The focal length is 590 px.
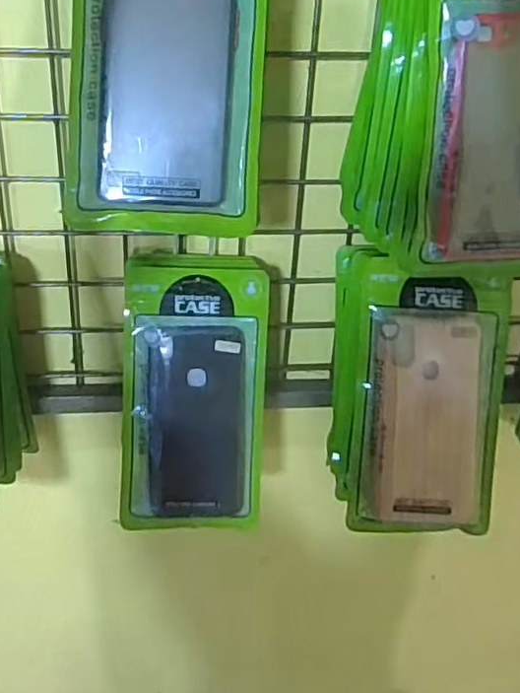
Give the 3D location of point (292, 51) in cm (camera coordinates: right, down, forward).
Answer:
(2.7, -23.0, 43.1)

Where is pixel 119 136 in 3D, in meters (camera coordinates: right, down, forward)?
(-0.079, -0.118, 0.313)

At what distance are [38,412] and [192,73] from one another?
1.256ft

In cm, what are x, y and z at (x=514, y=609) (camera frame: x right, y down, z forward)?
(52.2, 52.3, 145.0)

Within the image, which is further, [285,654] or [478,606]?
[478,606]

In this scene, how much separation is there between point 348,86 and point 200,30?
7.35 inches

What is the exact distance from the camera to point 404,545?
0.797m

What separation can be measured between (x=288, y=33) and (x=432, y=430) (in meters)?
0.324

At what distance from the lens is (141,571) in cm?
75.5

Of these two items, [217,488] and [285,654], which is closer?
[217,488]

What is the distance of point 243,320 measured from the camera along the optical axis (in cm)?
47.9

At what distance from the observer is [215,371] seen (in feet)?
1.597

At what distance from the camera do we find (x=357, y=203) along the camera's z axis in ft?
1.512

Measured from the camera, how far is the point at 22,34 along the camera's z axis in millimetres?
393

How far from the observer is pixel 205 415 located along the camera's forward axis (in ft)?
1.634

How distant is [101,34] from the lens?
0.296 m

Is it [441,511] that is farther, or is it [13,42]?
[441,511]

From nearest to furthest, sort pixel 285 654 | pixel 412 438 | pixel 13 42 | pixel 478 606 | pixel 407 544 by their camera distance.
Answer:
pixel 13 42 → pixel 412 438 → pixel 407 544 → pixel 285 654 → pixel 478 606

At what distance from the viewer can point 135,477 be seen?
501mm

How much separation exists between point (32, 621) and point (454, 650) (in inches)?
40.43

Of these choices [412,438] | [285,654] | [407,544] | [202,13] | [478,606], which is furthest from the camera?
[478,606]

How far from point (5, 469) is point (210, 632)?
41.3cm

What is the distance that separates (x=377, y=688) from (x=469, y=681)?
0.606 metres
